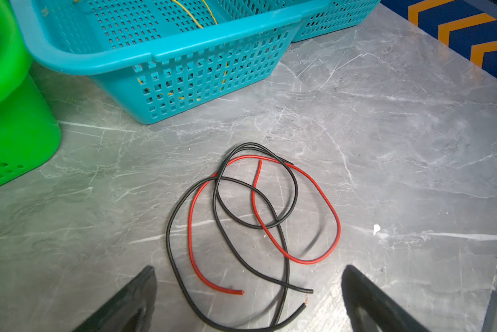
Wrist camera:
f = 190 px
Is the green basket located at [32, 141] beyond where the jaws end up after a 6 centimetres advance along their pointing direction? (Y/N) Y.
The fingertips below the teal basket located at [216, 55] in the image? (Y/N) Y.
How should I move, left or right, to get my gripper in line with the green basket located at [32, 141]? Left.
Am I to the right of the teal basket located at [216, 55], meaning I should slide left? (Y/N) Y.
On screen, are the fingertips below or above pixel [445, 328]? Above.
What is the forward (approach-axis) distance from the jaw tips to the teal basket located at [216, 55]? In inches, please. Approximately 5.4 inches.
